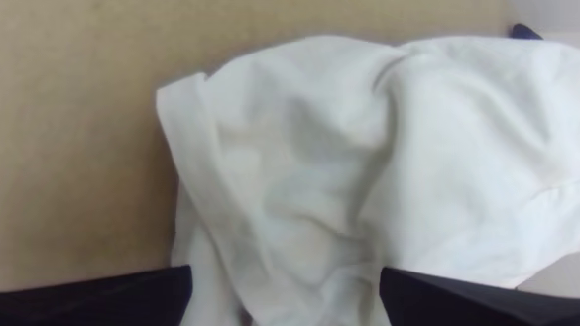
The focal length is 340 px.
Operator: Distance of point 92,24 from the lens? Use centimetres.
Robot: 11.1
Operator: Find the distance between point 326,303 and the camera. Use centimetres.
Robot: 12.3
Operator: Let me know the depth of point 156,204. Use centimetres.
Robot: 13.5
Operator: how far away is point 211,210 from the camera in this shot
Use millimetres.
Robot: 114
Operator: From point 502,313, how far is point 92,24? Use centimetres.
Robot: 15.7
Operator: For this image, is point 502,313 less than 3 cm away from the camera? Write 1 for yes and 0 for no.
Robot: 0
